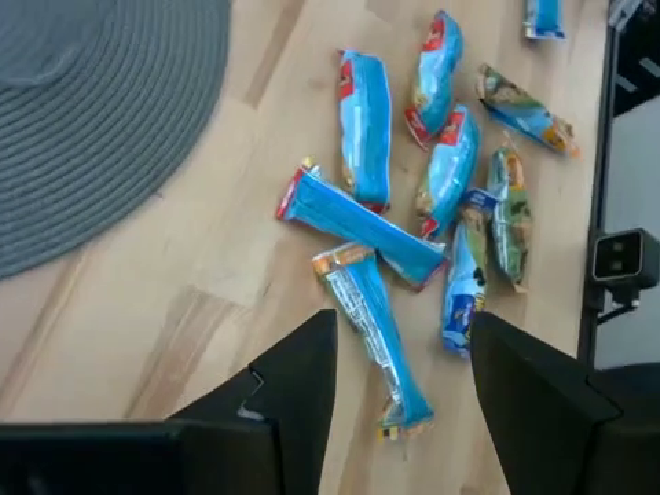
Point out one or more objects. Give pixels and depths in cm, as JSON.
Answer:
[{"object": "blue bar", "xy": [374, 323], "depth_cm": 27.6}]

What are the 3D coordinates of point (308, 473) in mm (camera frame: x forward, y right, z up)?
(76, -4, -39)

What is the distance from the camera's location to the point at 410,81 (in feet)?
1.20

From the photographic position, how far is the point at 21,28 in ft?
0.86

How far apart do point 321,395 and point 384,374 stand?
0.654 ft

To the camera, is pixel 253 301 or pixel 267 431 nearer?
pixel 267 431

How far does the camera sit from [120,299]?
252 mm

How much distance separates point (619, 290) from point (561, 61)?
24.9 cm

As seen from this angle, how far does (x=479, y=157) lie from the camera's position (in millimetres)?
376

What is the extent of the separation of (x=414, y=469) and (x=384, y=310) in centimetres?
11.0

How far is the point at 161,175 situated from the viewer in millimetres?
274

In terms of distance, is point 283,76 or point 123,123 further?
point 283,76

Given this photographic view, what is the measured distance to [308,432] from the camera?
0.07 m

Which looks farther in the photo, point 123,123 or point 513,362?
point 123,123

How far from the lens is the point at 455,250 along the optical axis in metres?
0.33

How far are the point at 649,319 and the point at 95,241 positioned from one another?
207.3 centimetres

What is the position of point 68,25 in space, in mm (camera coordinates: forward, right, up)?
(274, -154, 131)

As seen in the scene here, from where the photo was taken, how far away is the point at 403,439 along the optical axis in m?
0.29
